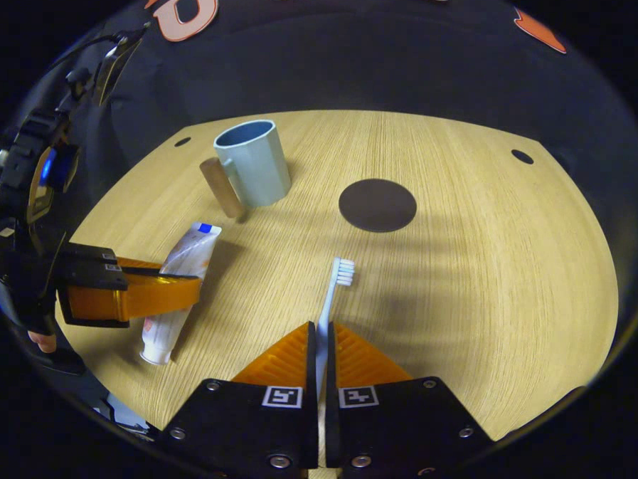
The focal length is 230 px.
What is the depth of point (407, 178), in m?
0.282
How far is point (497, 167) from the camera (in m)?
0.280
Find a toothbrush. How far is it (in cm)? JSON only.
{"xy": [324, 319], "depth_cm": 15.1}
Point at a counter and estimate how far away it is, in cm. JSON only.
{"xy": [465, 287], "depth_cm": 17.3}
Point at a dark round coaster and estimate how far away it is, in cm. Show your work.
Pixel: (377, 205)
Edges: (338, 205), (417, 205)
Span in the image = 417 - 338 = 79 px
Real span ~ 9.2 cm
Distance = focal length * real span / span in the image = 230 * 9.2 / 79 = 26.8 cm
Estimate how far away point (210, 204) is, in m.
0.301
